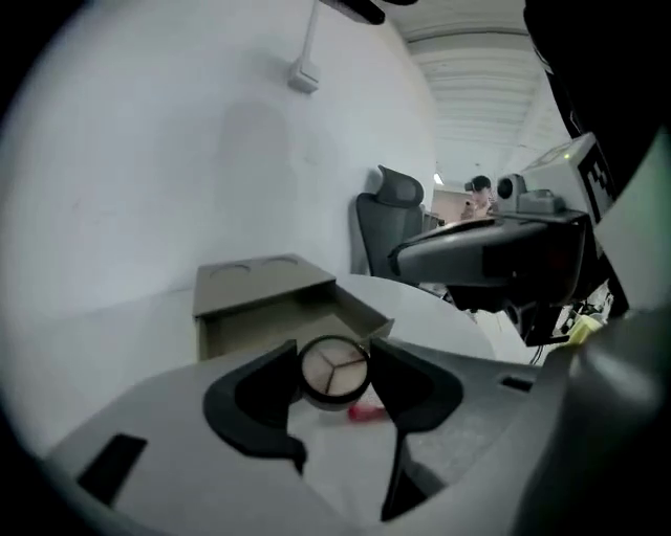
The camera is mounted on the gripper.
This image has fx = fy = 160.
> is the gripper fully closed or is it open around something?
it's partly open, with its fingers on either side of an object.
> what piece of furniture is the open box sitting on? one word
table
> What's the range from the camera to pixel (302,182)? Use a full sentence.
The distance from the camera to pixel (302,182) is 42.0 cm.
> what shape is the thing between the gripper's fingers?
it's round, like a disc.
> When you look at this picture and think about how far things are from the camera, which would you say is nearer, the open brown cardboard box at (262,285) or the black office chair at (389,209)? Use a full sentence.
The open brown cardboard box at (262,285) and the black office chair at (389,209) differ in depth, and the closer of them is the open brown cardboard box.
